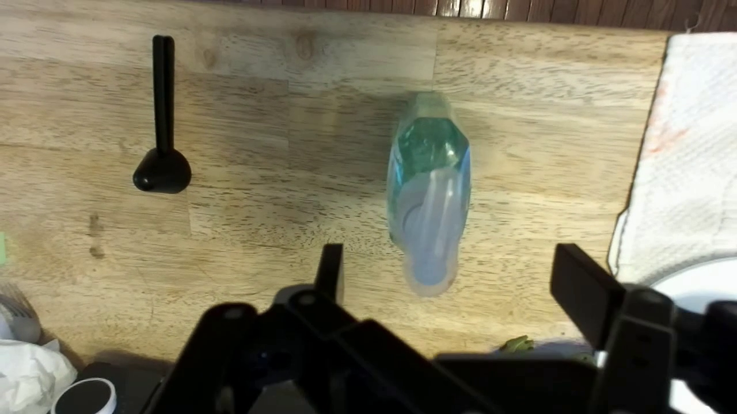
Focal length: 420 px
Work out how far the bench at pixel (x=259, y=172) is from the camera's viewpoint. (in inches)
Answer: It's roughly 12.5 in from the lens.
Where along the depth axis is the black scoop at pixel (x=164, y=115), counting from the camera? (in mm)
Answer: Roughly 303 mm from the viewpoint.
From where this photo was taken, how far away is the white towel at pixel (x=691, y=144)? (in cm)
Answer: 27.6 cm, roughly.
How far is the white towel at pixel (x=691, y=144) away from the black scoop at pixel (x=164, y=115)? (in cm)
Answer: Around 35.8 cm, point to point.
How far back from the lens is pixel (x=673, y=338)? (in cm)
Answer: 9.3 cm, roughly.
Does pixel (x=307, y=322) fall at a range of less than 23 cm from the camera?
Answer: Yes
